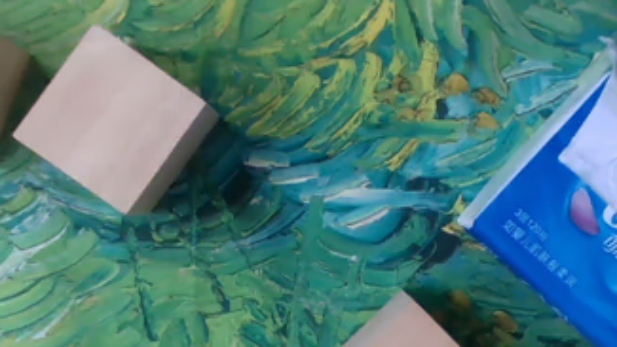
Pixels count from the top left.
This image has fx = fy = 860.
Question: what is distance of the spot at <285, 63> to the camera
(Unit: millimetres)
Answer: about 430 millimetres

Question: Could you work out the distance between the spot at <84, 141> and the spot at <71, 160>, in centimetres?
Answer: about 1 centimetre

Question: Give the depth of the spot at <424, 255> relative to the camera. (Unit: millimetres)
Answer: about 423 millimetres

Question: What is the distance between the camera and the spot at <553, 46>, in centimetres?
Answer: about 43 centimetres

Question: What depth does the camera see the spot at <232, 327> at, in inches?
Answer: about 17 inches

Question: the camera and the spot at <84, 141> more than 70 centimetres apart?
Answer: no

